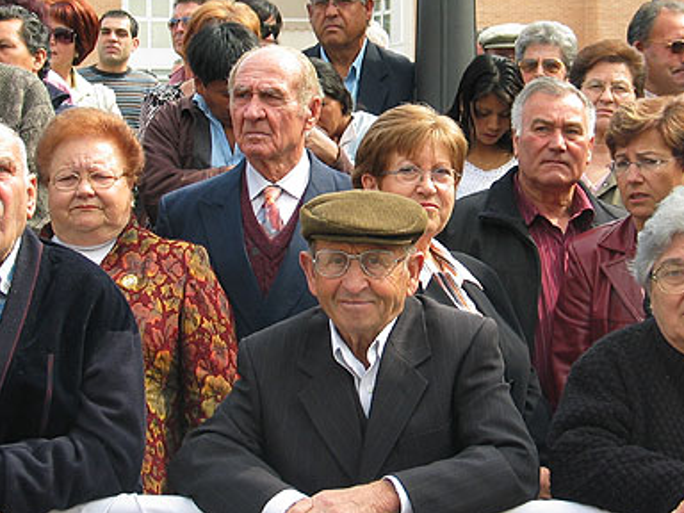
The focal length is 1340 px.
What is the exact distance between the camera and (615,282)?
14.3ft

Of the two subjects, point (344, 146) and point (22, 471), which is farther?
point (344, 146)

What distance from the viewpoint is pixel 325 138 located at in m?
5.35

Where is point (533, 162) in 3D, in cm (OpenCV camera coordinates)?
(69, -34, 479)

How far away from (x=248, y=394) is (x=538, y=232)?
5.55 feet

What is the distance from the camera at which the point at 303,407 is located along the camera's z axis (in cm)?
342

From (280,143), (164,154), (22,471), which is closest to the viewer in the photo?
(22,471)

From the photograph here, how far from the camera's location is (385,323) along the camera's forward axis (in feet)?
11.3

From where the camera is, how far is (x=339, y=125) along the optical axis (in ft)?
19.5

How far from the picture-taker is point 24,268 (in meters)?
3.48

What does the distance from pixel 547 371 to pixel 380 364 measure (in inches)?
46.1

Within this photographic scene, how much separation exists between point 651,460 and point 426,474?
1.85 ft

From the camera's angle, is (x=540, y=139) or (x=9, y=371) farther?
(x=540, y=139)

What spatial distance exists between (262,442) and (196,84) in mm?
2483

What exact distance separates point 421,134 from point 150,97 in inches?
93.5

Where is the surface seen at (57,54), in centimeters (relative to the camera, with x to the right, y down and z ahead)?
(-159, -113, 753)

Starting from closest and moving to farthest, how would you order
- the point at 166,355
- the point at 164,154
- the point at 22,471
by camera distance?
the point at 22,471 → the point at 166,355 → the point at 164,154

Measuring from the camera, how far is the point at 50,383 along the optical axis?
133 inches

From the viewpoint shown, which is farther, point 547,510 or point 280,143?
point 280,143

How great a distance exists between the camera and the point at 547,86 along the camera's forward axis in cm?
487

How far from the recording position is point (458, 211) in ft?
16.2

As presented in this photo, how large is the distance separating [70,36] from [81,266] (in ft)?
14.2

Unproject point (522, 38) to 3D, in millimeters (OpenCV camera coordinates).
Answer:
(887, -1071, 6518)
